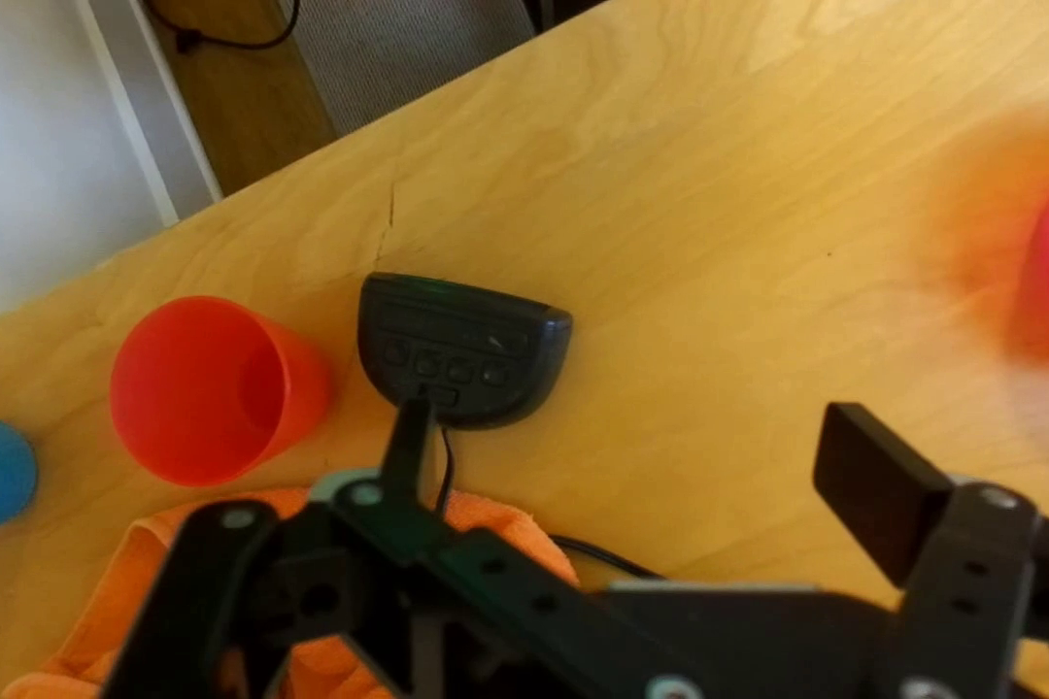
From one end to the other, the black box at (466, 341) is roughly 93 mm.
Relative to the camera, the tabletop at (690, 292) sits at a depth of 345 mm.
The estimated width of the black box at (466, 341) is 62 mm.
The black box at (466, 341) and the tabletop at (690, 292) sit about 114 mm from each other.
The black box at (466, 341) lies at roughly 315 mm from the camera.
